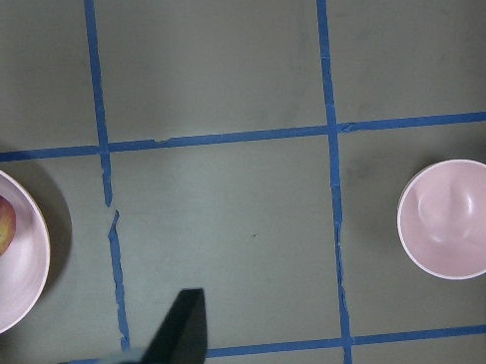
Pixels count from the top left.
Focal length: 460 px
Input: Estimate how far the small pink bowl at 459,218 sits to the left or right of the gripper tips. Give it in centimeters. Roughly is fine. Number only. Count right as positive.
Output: +15
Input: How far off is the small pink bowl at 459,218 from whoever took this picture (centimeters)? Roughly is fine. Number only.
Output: 50
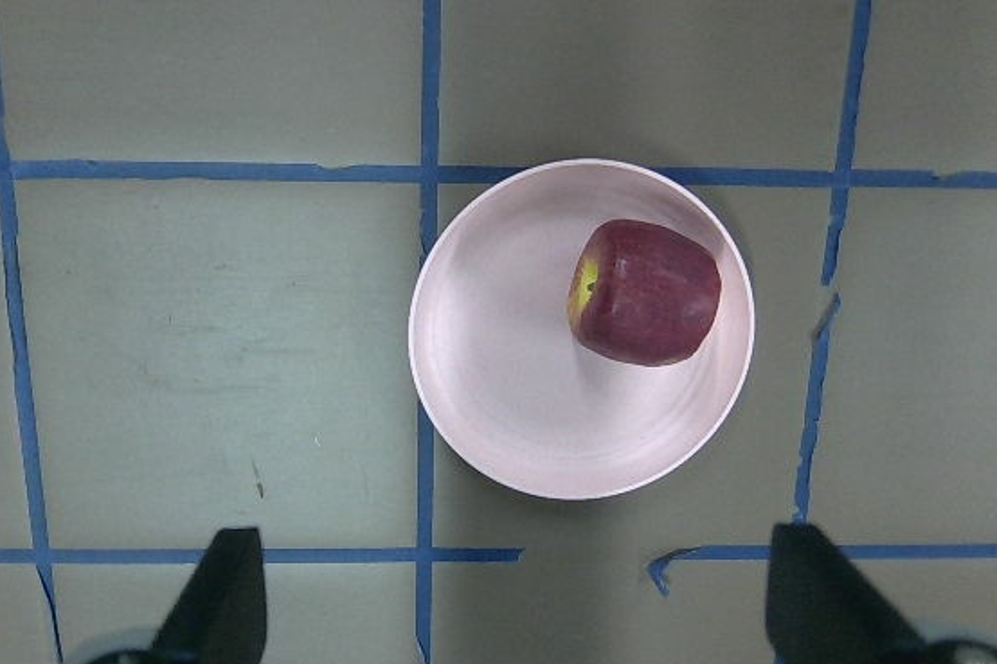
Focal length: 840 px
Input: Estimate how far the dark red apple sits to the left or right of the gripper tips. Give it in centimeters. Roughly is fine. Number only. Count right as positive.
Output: +8
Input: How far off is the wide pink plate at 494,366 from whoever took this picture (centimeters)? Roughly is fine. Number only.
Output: 50
